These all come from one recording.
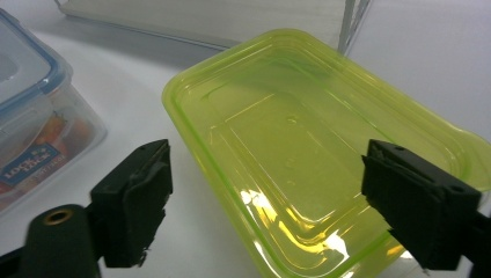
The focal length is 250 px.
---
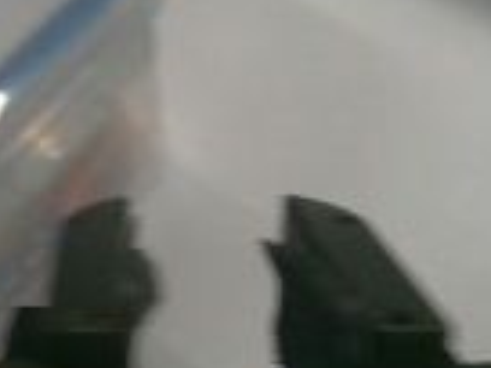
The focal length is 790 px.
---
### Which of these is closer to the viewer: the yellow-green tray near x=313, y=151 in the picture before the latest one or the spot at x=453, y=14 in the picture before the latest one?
Checking the yellow-green tray near x=313, y=151 in the picture before the latest one against the spot at x=453, y=14 in the picture before the latest one, the one with less depth is the yellow-green tray near x=313, y=151 in the picture before the latest one.

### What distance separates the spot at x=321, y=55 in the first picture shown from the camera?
The camera is separated from the spot at x=321, y=55 in the first picture shown by 217 millimeters.

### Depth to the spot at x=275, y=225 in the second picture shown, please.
The photo places the spot at x=275, y=225 in the second picture shown at a depth of 168 millimeters.

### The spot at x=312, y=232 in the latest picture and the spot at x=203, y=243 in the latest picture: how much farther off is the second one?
From the camera, the spot at x=203, y=243 in the latest picture is more distant than the spot at x=312, y=232 in the latest picture by 70 millimeters.

